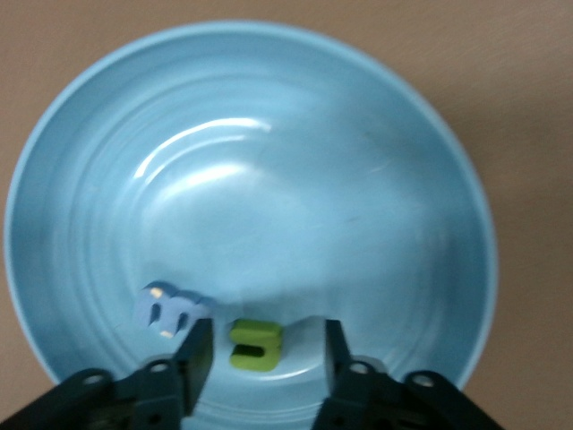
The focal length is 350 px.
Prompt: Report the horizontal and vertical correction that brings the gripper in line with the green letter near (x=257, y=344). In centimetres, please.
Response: 0.4 centimetres to the left and 0.6 centimetres up

